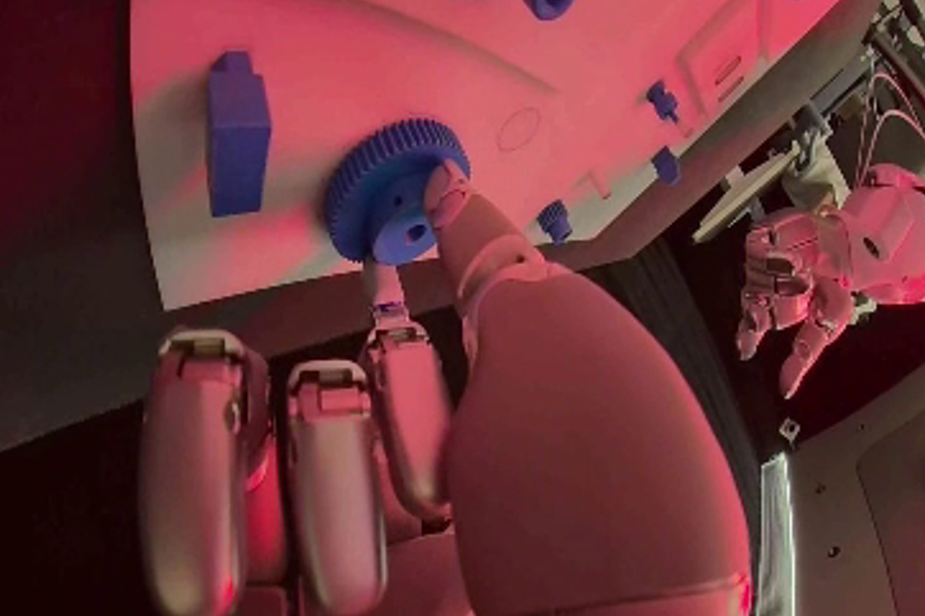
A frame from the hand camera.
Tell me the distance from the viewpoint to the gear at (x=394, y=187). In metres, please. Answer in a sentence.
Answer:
The gear at (x=394, y=187) sits 0.113 metres from the camera.
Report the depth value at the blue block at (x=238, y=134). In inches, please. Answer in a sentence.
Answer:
From the viewpoint of this photo, the blue block at (x=238, y=134) is 2.1 inches away.
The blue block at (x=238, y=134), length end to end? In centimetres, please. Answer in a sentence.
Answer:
At full length, the blue block at (x=238, y=134) measures close to 3.1 centimetres.
